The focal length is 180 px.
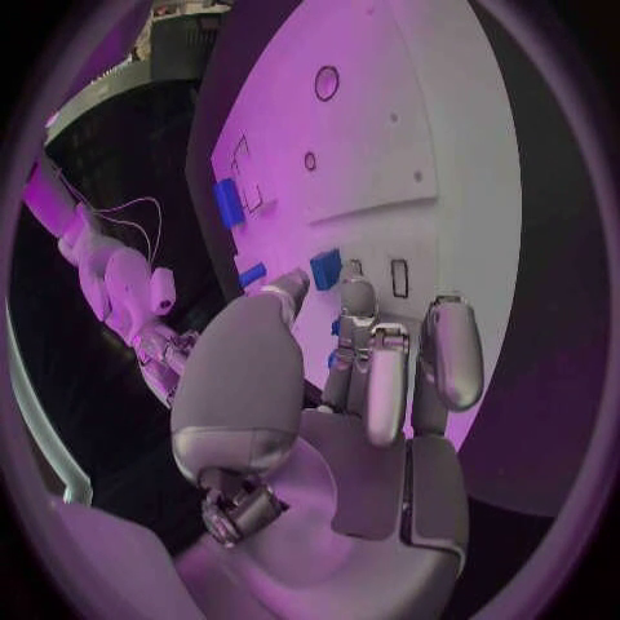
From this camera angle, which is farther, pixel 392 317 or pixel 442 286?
pixel 392 317

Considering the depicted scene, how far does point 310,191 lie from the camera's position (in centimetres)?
13.7

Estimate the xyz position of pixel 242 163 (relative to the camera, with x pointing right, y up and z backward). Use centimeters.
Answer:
(-8.4, 13.9, -17.3)

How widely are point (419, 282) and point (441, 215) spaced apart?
3.8 cm

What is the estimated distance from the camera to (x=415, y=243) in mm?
97

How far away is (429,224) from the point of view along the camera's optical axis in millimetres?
89

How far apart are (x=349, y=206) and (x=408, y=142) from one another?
0.055 m

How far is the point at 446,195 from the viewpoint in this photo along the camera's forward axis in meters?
0.075

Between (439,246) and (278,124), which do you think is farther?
(278,124)

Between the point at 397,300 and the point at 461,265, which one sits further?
the point at 397,300

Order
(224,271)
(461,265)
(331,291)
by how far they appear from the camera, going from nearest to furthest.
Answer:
(461,265) → (331,291) → (224,271)

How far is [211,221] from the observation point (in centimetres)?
39.3

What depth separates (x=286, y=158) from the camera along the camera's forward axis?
0.461ft

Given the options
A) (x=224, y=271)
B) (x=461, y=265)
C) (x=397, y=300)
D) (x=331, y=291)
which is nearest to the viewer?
(x=461, y=265)

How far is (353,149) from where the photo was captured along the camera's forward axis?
0.097 m

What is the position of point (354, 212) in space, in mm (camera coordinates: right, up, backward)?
(32, 59, -123)

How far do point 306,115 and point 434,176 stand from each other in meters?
0.102

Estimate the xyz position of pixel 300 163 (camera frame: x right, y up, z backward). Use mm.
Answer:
(-10, 101, -132)

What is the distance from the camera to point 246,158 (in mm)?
164

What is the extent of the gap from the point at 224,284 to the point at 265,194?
42.4 centimetres

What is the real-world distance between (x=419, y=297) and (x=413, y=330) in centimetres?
2.6

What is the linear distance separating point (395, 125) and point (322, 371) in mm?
267

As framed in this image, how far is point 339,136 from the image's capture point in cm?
9.9
